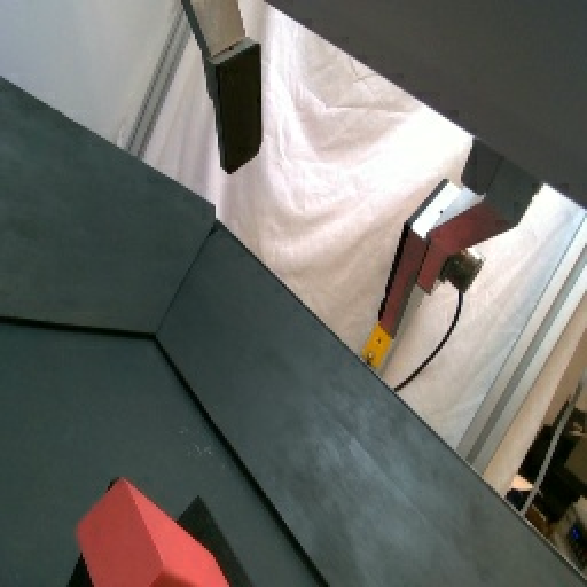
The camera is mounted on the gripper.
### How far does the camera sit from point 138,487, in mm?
333

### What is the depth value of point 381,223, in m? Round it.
0.61

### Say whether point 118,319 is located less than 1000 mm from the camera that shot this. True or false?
True

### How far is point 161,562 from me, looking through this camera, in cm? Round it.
15

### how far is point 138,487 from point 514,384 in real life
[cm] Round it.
47

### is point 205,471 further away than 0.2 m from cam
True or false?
True

